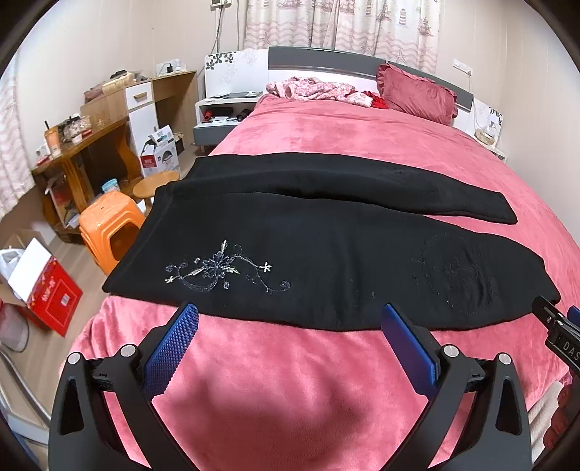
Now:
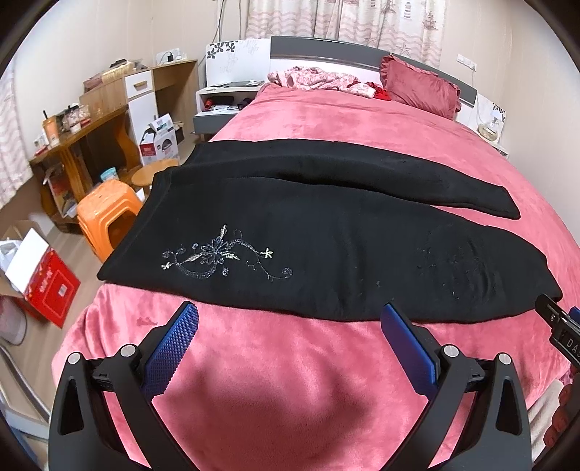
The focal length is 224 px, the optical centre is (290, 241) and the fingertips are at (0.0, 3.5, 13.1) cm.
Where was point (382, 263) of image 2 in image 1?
[378, 275]
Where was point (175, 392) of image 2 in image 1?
[180, 399]
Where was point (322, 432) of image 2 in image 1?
[320, 436]
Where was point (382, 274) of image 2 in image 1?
[378, 284]
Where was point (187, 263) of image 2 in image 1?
[189, 277]
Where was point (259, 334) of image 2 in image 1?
[259, 344]
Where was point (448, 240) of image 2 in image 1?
[443, 249]
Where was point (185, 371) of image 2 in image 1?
[189, 378]
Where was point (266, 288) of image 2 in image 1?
[266, 300]
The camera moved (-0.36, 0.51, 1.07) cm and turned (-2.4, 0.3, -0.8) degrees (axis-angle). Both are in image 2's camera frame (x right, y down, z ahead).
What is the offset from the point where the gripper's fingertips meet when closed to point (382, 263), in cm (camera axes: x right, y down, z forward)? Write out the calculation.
Same point in image 1: (378, 275)
Lens distortion: small
Without the rotation = (378, 275) rotated by (2.4, -0.3, 0.8) degrees = (376, 267)
Parallax in x = 376 - 382 = -6 px, too small to triangulate
Estimated depth ≈ 23.5 cm
Right of the camera ≈ 10.3 cm
Down from the camera ≈ 2.5 cm
Offset = (right, down, depth) - fingertips = (10.3, 2.5, 23.5) - (0.0, 3.5, 13.1) = (10.3, -1.0, 10.4) cm
If I closed now, would that point be between the fingertips? no
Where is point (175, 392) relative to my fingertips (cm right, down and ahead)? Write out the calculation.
Same point in image 1: (180, 399)
Lens distortion: too large to triangulate
Estimated depth ≈ 14.8 cm
Right of the camera ≈ -10.4 cm
Down from the camera ≈ 13.7 cm
Offset = (right, down, depth) - fingertips = (-10.4, 13.7, 14.8) - (0.0, 3.5, 13.1) = (-10.4, 10.2, 1.7) cm
If I closed now, would that point be between the fingertips? no
